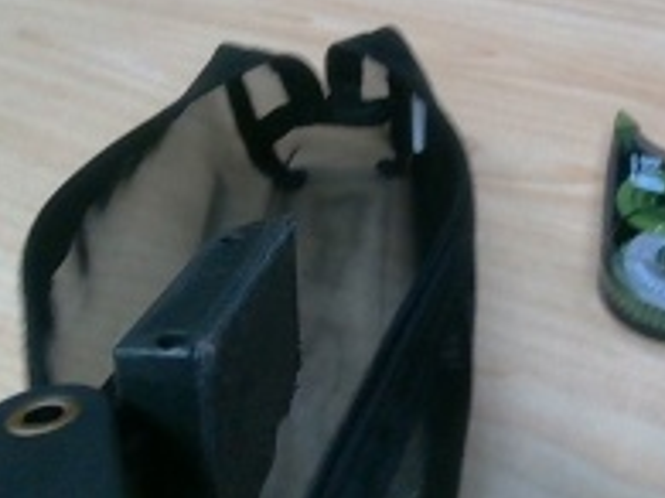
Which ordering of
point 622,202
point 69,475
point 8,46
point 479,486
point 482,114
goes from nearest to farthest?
point 69,475 → point 479,486 → point 622,202 → point 482,114 → point 8,46

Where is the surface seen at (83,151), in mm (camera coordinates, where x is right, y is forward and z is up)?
(-103, 329, 41)

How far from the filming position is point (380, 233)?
0.261 m

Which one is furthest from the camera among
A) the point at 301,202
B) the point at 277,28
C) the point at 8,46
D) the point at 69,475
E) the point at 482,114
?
the point at 8,46

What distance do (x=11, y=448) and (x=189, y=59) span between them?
0.319m

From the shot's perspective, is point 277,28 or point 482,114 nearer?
point 482,114

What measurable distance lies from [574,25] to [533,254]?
5.71 inches

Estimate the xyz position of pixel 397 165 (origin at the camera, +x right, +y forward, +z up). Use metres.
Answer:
(0.025, 0.276, 0.031)

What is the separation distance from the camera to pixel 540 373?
0.717 ft

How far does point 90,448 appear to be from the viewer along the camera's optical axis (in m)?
0.065

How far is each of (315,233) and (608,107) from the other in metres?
0.134

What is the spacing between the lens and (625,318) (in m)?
0.226

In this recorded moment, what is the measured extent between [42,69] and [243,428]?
1.119 ft

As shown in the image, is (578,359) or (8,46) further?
(8,46)

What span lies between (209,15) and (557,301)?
24.8 centimetres

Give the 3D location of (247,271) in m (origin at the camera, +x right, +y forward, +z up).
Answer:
(-0.009, 0.086, -0.002)

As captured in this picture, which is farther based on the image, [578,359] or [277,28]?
[277,28]

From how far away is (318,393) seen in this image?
22.1 centimetres

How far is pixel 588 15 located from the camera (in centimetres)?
34.0

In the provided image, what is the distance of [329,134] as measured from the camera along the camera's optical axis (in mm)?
282

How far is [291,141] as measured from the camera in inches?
11.09

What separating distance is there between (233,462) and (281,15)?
33.3 cm

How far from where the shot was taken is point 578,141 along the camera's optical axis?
0.932 feet
